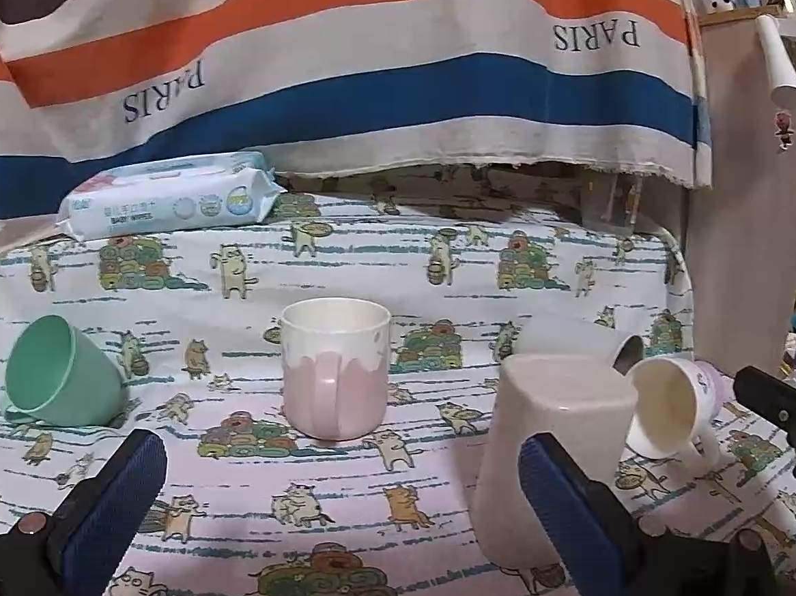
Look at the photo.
> Edge to edge, how wide is the pink-and-white mug seen at (334,378)? Tell me briefly.
The pink-and-white mug seen at (334,378): about 3.0 in.
> please estimate depth for the pink-and-white mug seen at (334,378)
Answer in a sentence.
The pink-and-white mug seen at (334,378) sits about 11.0 in away.
> Identify whichever of the beige square cup seen at (560,408) and the striped hanging cloth seen at (272,27) lies farther from the camera. Answer in a sentence.
That's the striped hanging cloth.
